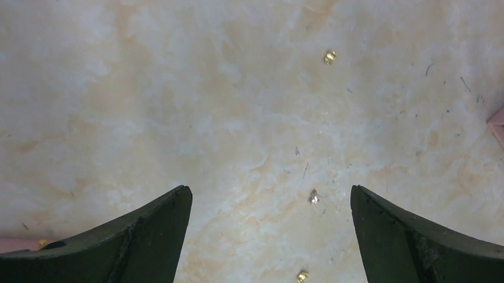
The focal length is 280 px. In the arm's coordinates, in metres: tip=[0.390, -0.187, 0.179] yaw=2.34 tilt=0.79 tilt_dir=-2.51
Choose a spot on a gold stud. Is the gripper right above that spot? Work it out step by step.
Gold stud: pixel (330, 56)
Spot straight below the gripper: (249, 159)
Error right in the image: about 0.089 m
Error up in the image: about 0.113 m
Image right, in the arm's axes = (cos(yaw), sin(yaw)) = (cos(2.34), sin(2.34)) = (-0.696, 0.718)
Image up, in the arm's axes = (-sin(yaw), cos(yaw)) = (-0.718, -0.696)
Move = error right * image right + error up * image up = 0.089 * (-0.696, 0.718) + 0.113 * (-0.718, -0.696) = (-0.143, -0.015) m
Goal = tip + move = (0.390, -0.187) + (-0.143, -0.015) = (0.247, -0.202) m
Length of the move = sqrt((-0.143)^2 + (-0.015)^2) = 0.144 m
Lined up (within 0.02 m)? 0.144 >= 0.02, so no
